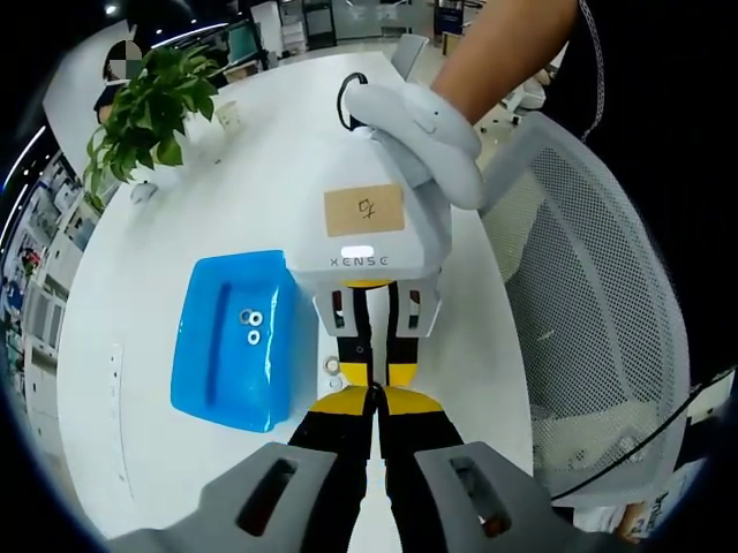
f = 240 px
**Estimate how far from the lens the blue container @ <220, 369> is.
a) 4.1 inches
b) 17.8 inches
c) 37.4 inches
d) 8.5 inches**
d)

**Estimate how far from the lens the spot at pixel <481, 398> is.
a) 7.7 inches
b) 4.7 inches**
a)

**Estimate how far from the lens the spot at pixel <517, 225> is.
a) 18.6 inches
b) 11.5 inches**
b)

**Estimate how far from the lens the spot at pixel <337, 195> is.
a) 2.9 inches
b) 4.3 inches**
a)

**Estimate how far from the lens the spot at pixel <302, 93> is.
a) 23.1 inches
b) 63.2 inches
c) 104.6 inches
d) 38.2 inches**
a)

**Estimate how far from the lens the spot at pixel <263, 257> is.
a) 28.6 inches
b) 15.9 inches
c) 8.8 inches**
c)

